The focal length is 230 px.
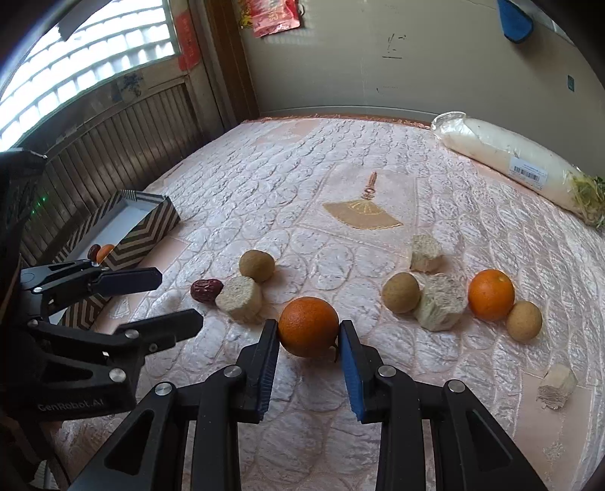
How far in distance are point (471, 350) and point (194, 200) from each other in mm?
330

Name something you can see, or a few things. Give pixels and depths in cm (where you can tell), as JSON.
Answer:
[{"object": "orange", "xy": [308, 326], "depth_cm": 10.7}, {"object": "wrapped white radish", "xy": [503, 156]}]

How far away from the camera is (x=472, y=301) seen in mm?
118

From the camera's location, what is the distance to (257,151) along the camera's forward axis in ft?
1.151

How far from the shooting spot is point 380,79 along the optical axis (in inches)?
17.91

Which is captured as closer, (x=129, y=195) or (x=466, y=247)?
(x=466, y=247)

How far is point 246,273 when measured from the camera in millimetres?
158

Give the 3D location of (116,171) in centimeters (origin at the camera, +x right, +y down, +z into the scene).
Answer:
(-44.0, -22.8, 37.9)

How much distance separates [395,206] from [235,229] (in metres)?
0.154

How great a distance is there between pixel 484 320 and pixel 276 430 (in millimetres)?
142

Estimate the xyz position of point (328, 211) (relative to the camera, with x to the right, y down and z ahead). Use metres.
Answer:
(0.022, -0.053, 0.211)

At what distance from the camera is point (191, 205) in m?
0.270

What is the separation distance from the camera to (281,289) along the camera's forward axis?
0.162m

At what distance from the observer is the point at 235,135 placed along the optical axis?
46.7cm

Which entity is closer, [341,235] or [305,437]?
[305,437]

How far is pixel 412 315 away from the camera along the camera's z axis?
13.3cm

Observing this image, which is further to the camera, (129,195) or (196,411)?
(129,195)

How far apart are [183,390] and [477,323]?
0.165 m
